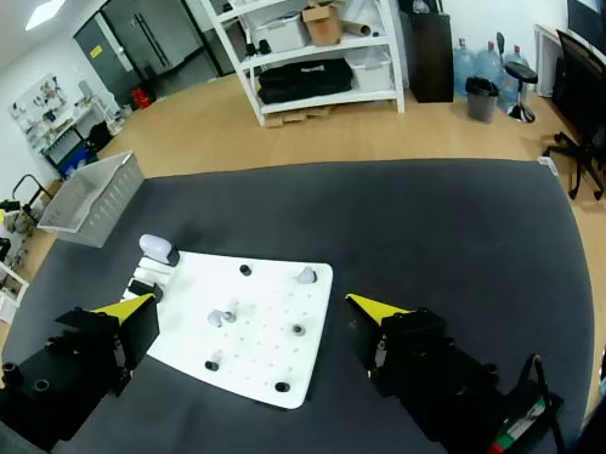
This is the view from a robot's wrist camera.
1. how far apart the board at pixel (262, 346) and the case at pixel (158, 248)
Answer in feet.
They're about 0.6ft apart.
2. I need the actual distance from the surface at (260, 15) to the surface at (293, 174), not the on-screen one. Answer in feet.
About 6.5ft.
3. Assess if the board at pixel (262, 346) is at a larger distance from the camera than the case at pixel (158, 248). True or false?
false
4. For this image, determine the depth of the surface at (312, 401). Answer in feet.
It's about 0.7ft away.
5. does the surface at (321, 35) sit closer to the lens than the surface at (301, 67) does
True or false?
true
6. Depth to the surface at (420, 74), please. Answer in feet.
Looks like 5.0ft.
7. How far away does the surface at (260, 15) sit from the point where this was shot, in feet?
That's 5.0ft.
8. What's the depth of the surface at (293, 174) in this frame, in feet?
1.3ft or so.
